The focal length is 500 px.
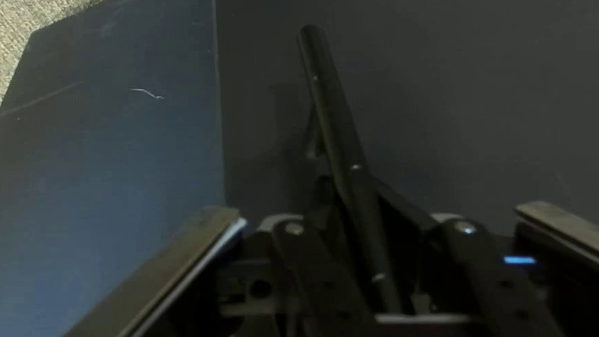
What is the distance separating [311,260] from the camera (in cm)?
11.1

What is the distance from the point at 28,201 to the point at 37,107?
0.528 ft

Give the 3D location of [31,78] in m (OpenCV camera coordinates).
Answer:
(-0.344, -0.116, 0.622)

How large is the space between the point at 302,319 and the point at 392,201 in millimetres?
63

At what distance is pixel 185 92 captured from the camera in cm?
49.1

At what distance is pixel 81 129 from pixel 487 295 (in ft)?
1.597

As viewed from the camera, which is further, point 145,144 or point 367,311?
point 145,144

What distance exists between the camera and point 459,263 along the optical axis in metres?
0.112

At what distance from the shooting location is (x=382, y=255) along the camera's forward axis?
137 mm

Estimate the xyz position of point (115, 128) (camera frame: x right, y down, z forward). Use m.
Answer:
(-0.184, -0.040, 0.489)

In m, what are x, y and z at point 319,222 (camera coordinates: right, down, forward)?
(0.005, 0.015, 0.143)

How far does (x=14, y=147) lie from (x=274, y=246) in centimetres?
50.9

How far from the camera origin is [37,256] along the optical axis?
0.402 meters

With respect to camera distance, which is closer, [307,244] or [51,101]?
[307,244]

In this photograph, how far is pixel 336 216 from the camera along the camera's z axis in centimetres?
14.6

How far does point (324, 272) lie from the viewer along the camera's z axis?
0.107 meters

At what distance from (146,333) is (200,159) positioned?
0.336 meters

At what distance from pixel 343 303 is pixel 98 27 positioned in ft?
2.123

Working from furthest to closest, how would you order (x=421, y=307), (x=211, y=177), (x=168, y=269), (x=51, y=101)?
(x=51, y=101) > (x=211, y=177) > (x=421, y=307) > (x=168, y=269)

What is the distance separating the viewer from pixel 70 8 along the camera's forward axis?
79.6cm

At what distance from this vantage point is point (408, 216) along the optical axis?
141 mm

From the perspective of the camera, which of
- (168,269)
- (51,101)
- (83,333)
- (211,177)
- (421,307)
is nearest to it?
(83,333)
